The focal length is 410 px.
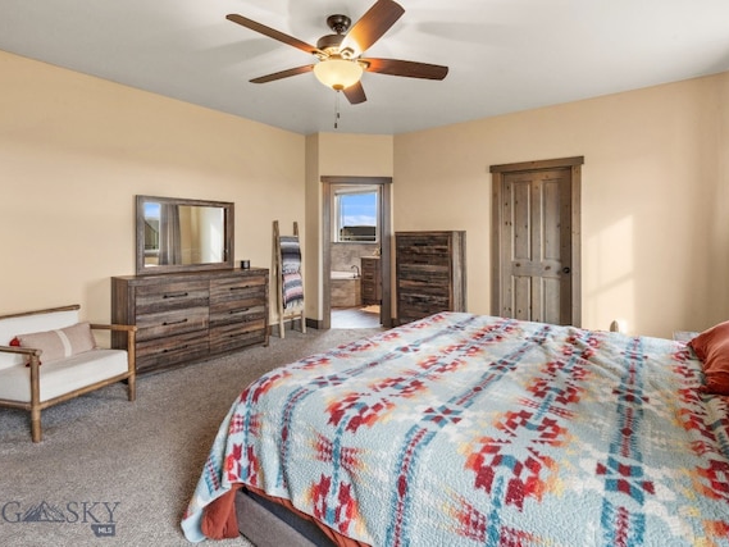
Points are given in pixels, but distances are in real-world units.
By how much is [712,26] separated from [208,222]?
184 inches

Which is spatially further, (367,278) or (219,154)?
(367,278)

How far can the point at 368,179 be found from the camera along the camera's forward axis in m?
5.58

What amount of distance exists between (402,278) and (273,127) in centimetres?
254

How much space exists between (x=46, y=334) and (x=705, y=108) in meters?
5.67

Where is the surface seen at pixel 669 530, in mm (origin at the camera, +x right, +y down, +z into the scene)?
(623, 526, 826)

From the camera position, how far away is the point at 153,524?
5.89ft

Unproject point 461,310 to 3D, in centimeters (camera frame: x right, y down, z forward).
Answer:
(116, 44, 488)

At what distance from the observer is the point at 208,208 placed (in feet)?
15.1

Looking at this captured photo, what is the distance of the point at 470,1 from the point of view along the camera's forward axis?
8.28 ft

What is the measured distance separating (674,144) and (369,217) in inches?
226

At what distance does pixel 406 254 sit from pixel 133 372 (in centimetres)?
319

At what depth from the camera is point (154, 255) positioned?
4.17m

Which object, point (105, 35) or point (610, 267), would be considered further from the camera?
point (610, 267)

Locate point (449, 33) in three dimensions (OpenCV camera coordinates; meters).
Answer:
(0.60, -1.70, 2.91)

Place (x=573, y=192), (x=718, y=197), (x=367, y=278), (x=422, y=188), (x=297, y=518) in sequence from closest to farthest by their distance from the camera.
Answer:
(x=297, y=518) < (x=718, y=197) < (x=573, y=192) < (x=422, y=188) < (x=367, y=278)

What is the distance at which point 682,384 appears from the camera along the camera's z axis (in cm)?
159

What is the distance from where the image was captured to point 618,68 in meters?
3.45

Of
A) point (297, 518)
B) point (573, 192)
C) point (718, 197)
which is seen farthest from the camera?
point (573, 192)

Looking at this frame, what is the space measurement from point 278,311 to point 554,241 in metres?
3.45

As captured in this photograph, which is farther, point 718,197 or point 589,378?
point 718,197

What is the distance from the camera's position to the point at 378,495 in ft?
3.88

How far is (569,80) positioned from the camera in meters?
3.70
